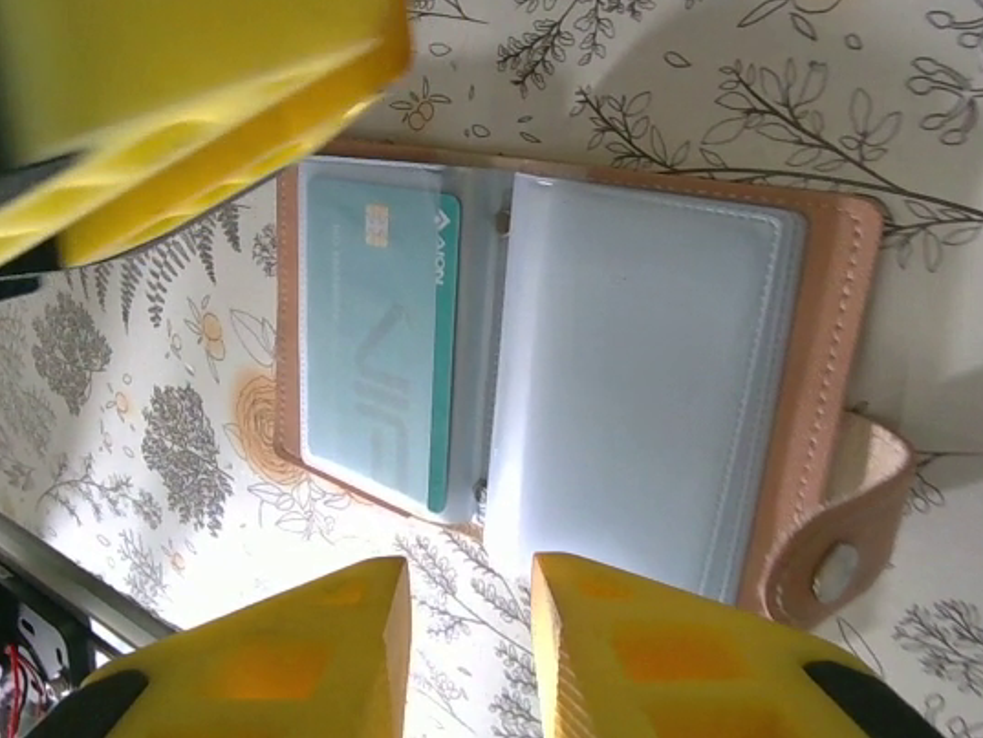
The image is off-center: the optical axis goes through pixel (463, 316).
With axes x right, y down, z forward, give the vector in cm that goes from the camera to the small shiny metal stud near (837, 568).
[6.9, 4.6, 13.0]
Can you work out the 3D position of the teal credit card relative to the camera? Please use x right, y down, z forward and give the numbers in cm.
[-2.2, -1.9, 18.8]
